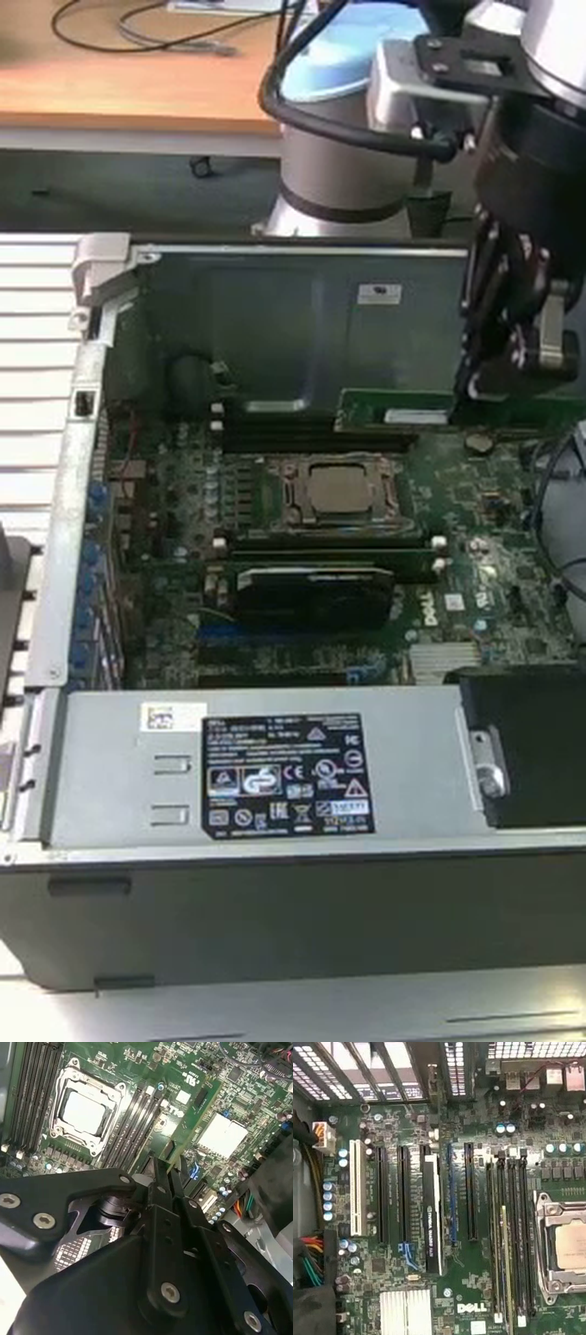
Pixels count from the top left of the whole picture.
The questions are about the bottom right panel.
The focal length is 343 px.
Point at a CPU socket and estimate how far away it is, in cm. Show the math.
Pixel: (578, 1247)
Opposite edges: (575, 1201), (581, 1291)
Size in pixels = sqrt((581 - 575)^2 + (1291 - 1201)^2) = 90 px
Real size: about 8.3 cm
Depth = focal length * real size / size in pixels = 343 * 8.3 / 90 = 31.6 cm
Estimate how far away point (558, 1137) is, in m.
0.326
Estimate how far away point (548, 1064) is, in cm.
29.9
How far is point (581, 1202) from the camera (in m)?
0.317
